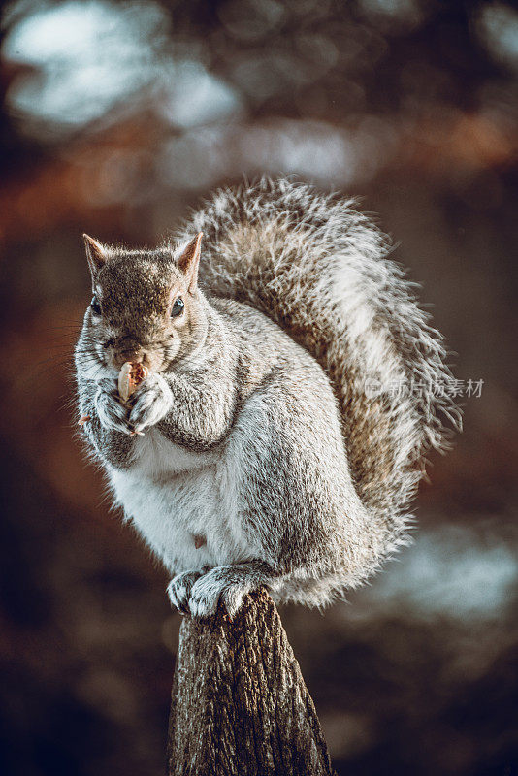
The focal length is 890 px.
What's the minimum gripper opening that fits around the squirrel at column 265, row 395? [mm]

It measures about 180mm.

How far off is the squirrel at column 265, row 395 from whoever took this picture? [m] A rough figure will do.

Around 0.42m.

